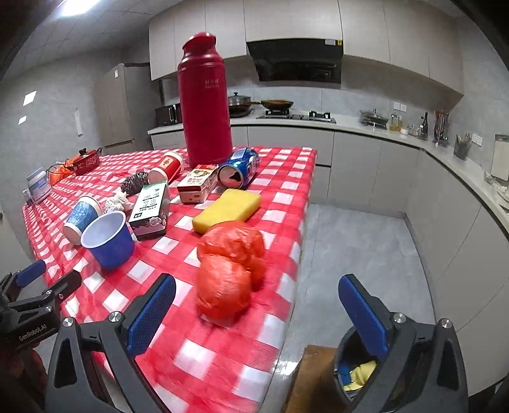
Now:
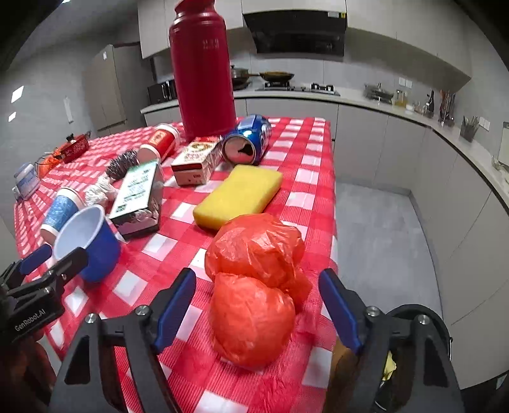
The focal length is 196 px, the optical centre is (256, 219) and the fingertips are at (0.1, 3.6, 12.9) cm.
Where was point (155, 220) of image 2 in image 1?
[163, 226]
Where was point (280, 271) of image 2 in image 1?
[243, 254]
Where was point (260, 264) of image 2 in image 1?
[230, 248]
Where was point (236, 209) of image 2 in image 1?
[222, 219]
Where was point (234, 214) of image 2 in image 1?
[219, 221]
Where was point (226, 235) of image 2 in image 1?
[210, 232]
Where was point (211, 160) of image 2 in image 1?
[208, 184]
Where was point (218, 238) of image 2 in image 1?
[206, 233]
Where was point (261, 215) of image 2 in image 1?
[235, 221]
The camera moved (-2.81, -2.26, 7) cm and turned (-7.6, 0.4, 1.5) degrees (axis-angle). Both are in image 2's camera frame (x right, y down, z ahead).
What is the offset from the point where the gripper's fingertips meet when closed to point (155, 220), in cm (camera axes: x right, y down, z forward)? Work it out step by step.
Match in image 1: (163, 226)
Lens distortion: too large to triangulate
Estimated depth: about 19.8 cm
Right of the camera: about -11.2 cm
Down from the camera: about 0.1 cm
From the fingertips = (right, down, depth) - fingertips = (-11.2, 0.1, 19.8) - (0.1, 3.6, 12.9) = (-11.3, -3.5, 6.9) cm
Would closing now pinch that exact spot? no
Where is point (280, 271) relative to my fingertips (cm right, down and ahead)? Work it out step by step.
Match in image 1: (243, 254)
Lens distortion: small
Without the rotation = (243, 254) rotated by (7.6, -0.4, -1.5) degrees = (242, 228)
Disparity in y = 228 - 271 = -43 px
Pixels from centre = 228 - 219 = 9 px
Depth = (focal length * move down - pixels from centre * move ahead) / disparity = (196 * (-2.26) - 9 * 7) / (-43) = (-442.96 - 63) / (-43) = -505.96 / (-43) = 11.8 cm
Right of the camera: about 1.5 cm
Down from the camera: about 3.3 cm
From the fingertips = (right, down, depth) - fingertips = (1.5, 3.3, 11.8) - (0.1, 3.6, 12.9) = (1.4, -0.3, -1.1) cm
Would closing now pinch that exact spot? yes
